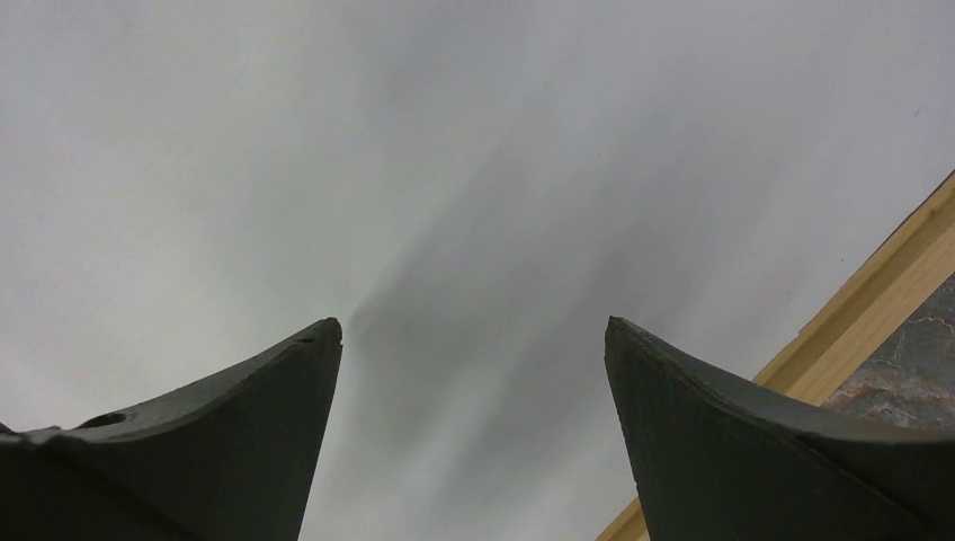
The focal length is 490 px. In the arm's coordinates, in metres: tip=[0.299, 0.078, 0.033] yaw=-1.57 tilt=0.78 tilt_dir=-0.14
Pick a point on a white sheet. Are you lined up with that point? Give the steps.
White sheet: pixel (469, 175)
Where the gripper would land if it went straight down: (462, 312)
Offset right in the picture ≈ 0.002 m
Offset up in the picture ≈ 0.048 m
Picture right, in the arm's axes = (cos(yaw), sin(yaw)) = (cos(-1.57), sin(-1.57)) = (0.001, -1.000)
Picture up, in the arm's axes = (-sin(yaw), cos(yaw)) = (1.000, 0.001)
Move = offset right * picture right + offset up * picture up = 0.002 * (0.001, -1.000) + 0.048 * (1.000, 0.001) = (0.048, -0.002) m
Target = tip + move = (0.299, 0.078) + (0.048, -0.002) = (0.347, 0.076) m
Length of the move = sqrt(0.048^2 + (-0.002)^2) = 0.048 m
Lined up (within 0.02 m)? 0.048 >= 0.02, so no
